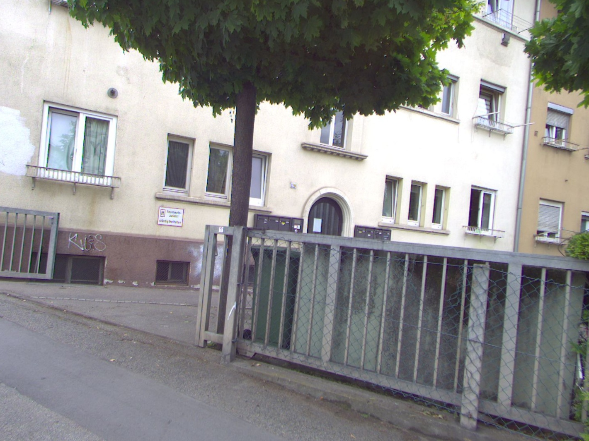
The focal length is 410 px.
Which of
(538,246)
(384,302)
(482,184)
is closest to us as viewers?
(384,302)

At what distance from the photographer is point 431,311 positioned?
10.7 feet

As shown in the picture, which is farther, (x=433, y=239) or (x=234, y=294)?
(x=433, y=239)

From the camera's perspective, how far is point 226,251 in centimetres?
399

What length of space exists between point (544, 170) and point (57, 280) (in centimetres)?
1391

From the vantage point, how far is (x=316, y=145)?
30.5 ft

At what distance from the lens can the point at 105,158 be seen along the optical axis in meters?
7.36

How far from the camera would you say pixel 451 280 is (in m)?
3.22

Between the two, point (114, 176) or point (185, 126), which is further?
point (185, 126)

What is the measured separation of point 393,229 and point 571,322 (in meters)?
7.78

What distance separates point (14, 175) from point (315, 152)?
5944 millimetres

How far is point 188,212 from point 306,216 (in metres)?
2.68

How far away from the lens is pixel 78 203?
704cm

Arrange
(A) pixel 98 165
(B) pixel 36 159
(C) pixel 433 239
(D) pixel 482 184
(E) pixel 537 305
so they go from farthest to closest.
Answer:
(D) pixel 482 184 > (C) pixel 433 239 > (A) pixel 98 165 > (B) pixel 36 159 > (E) pixel 537 305

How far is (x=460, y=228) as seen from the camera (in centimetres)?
1179

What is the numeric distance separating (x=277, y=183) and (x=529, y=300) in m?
6.47

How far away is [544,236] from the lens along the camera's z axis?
13282mm

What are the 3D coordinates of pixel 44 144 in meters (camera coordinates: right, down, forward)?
(-4.33, -1.28, 6.84)

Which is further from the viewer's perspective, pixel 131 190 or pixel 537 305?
pixel 131 190

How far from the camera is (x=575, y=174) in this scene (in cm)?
1414

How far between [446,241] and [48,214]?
9634mm

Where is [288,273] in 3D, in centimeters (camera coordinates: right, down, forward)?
(-6, 47, 371)

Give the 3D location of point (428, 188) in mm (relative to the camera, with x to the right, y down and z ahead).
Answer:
(3515, -816, 11161)
